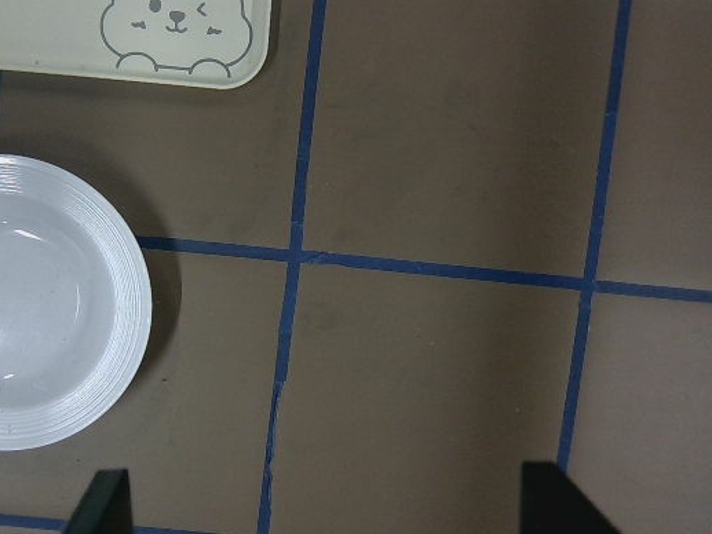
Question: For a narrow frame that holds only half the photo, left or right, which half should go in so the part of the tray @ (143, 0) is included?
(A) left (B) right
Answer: A

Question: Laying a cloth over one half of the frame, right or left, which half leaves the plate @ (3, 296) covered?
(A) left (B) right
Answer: A

